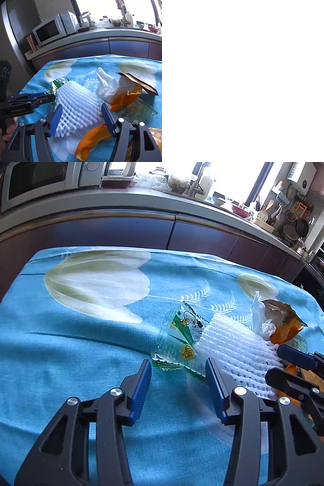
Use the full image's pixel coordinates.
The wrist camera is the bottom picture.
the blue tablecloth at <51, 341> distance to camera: 12.1 cm
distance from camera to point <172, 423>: 10.6 cm
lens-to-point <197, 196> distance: 74.6 cm
